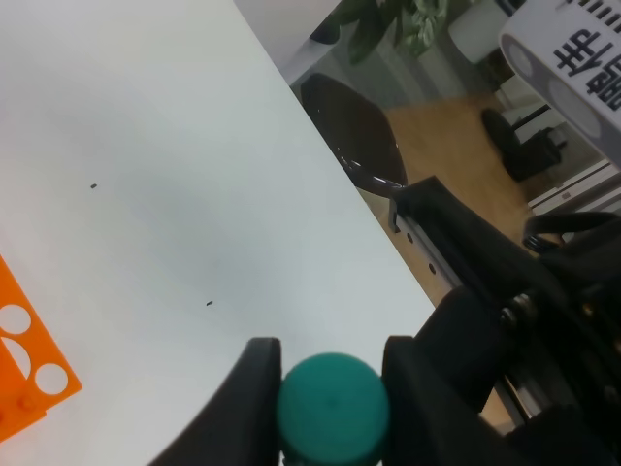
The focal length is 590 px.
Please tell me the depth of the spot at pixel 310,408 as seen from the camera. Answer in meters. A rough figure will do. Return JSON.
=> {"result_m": 0.10}
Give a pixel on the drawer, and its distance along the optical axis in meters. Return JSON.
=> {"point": null, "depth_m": null}
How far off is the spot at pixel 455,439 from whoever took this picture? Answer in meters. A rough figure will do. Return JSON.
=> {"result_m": 0.08}
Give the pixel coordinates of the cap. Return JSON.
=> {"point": [333, 410]}
